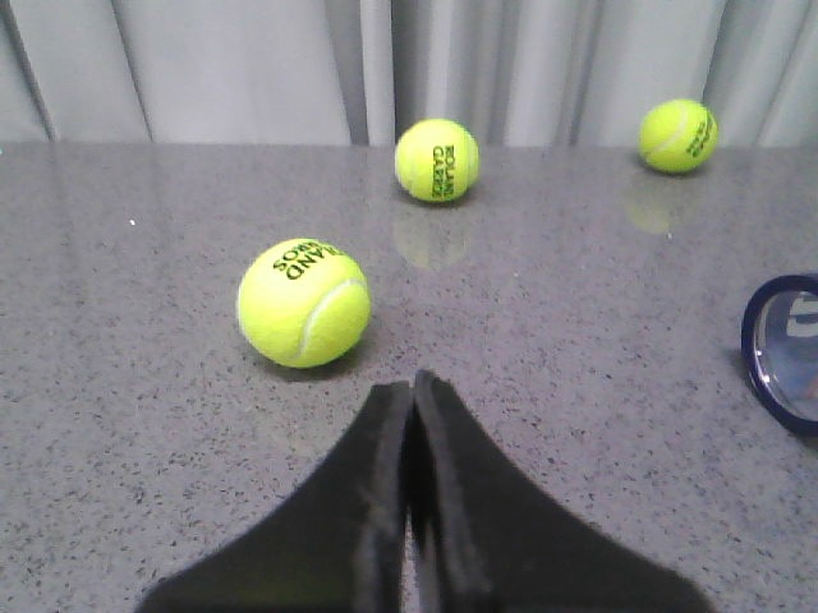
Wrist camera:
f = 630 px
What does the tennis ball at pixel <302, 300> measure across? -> Roughly 6.7 cm
